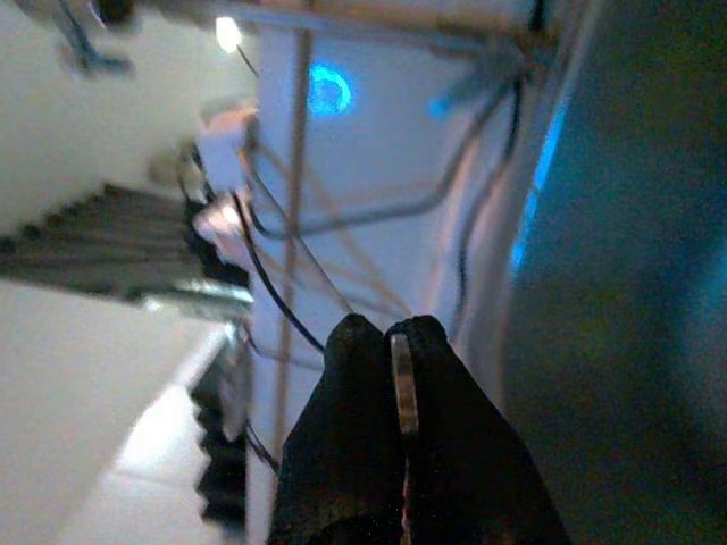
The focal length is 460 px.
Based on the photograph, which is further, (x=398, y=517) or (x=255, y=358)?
(x=255, y=358)

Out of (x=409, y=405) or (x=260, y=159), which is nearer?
(x=409, y=405)

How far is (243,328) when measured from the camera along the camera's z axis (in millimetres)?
549

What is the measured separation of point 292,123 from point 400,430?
0.385 meters

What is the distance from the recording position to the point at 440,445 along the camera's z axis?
6.5cm

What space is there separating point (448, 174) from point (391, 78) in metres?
0.101

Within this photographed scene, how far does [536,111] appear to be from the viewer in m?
0.339

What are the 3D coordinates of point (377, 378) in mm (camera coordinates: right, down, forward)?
(2, 19, 75)

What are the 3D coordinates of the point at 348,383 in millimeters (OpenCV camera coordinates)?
(-3, 19, 72)

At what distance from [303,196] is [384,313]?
16.7cm

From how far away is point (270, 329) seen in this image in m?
0.536

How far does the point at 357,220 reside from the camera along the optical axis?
46.7cm

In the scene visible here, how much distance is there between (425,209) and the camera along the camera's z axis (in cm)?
45.5

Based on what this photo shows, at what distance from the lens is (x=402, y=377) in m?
0.077

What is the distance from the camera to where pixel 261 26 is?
1.226 feet

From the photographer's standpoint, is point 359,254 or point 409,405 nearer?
point 409,405

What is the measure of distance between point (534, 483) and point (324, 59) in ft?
1.282

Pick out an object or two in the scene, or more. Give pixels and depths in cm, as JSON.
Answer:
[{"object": "thin metal utensil", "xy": [403, 392], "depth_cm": 7.5}]
